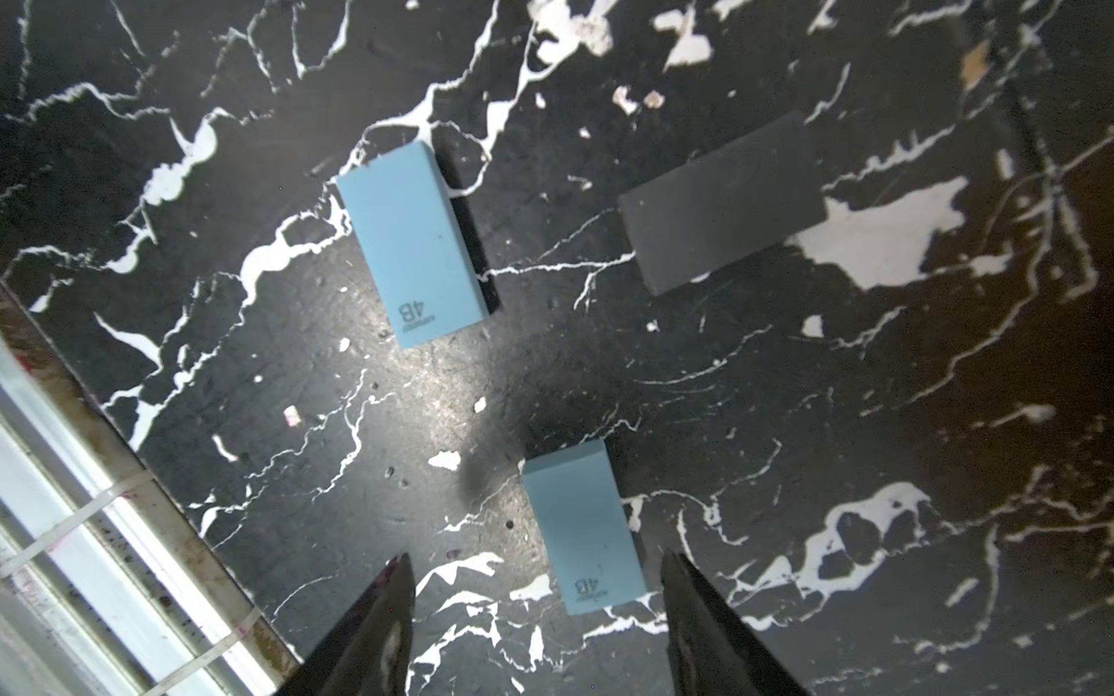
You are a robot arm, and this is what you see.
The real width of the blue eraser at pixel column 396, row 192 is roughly 2.5 centimetres.
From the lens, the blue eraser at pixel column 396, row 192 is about 9.7 centimetres away.
